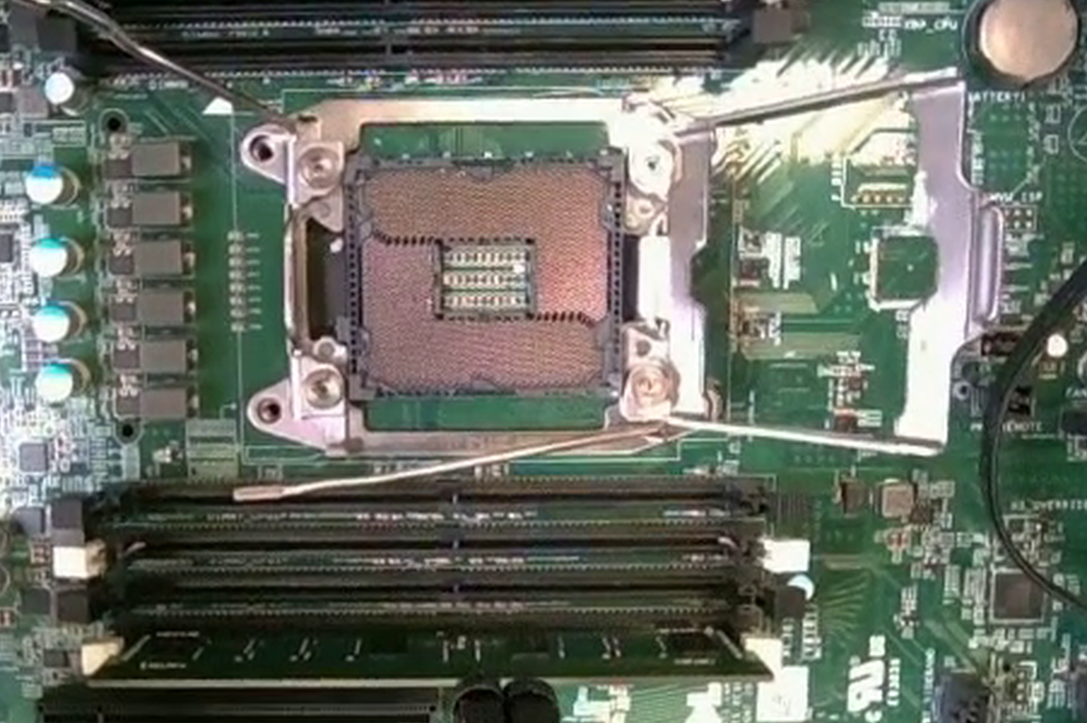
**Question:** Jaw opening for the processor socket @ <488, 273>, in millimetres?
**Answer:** 84 mm

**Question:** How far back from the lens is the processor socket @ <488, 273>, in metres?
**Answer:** 0.203 m

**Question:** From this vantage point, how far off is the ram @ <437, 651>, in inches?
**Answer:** 7.8 in

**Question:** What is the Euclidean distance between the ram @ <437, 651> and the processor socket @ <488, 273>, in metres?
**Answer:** 0.081 m

